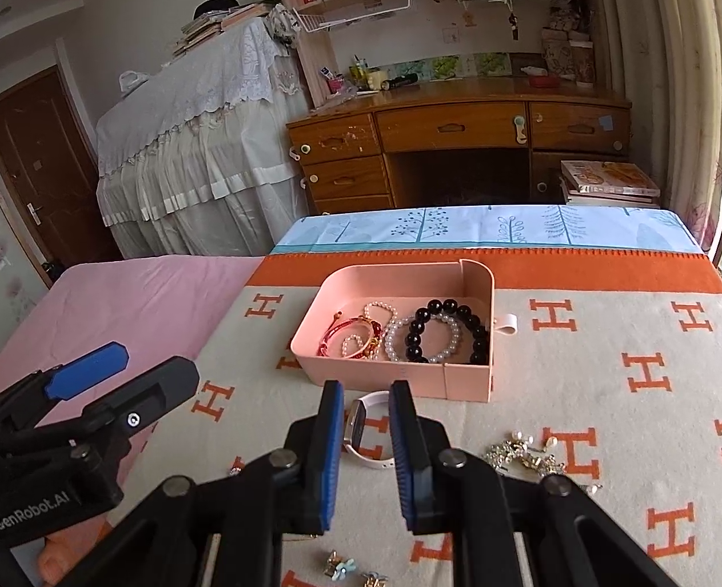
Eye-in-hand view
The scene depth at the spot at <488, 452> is 23 centimeters.
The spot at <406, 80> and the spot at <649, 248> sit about 130 centimeters from each other.
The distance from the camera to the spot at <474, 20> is 108 centimeters.
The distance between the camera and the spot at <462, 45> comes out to 118 centimeters.
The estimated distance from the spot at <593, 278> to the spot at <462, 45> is 137 centimeters.
